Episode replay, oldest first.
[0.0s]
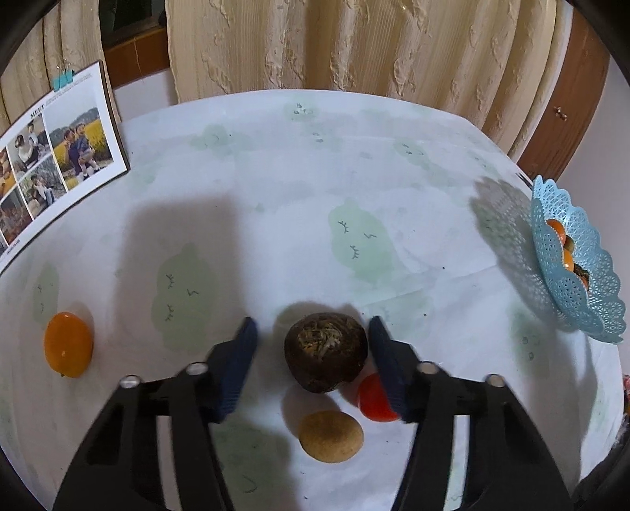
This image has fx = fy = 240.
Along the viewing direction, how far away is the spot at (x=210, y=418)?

2.4 inches

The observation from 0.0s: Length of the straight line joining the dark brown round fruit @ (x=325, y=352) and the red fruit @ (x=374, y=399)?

1.2 inches

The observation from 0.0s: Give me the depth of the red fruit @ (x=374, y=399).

3.6 inches

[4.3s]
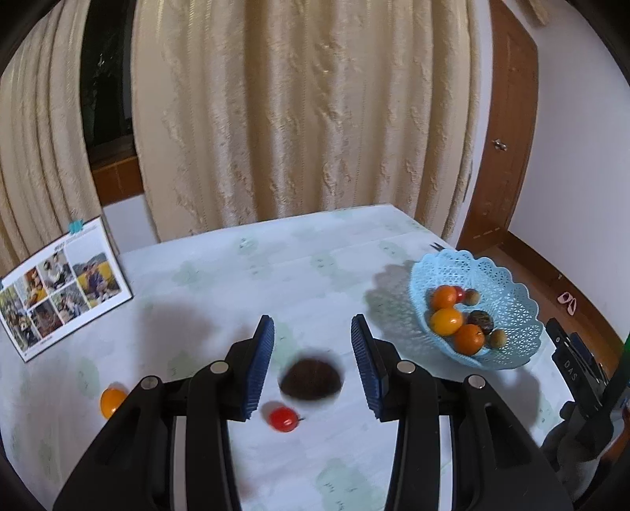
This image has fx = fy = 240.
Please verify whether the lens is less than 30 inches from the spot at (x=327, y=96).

yes

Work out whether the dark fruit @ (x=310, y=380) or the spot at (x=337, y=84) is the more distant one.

the spot at (x=337, y=84)

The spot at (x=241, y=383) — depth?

2.7 inches

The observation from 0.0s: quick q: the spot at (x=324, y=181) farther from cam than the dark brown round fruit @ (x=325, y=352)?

yes

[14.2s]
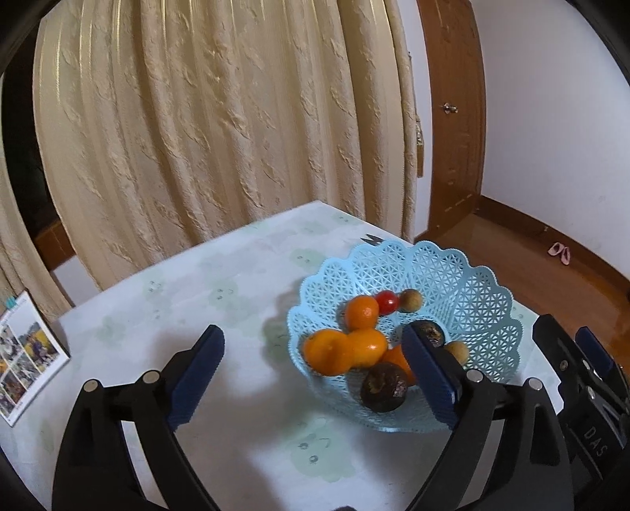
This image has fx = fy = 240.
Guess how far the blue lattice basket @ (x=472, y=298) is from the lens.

8.6 inches

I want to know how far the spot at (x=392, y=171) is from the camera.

32.4 inches

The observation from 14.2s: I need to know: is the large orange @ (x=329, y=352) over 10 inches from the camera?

no

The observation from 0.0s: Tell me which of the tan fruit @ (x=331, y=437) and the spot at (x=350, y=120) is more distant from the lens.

the spot at (x=350, y=120)

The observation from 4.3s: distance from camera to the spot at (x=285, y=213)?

26.0 inches

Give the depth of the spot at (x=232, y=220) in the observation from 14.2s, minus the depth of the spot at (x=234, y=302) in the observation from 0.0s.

22.1 inches

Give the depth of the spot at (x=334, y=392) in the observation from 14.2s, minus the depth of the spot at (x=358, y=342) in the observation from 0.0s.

1.9 inches

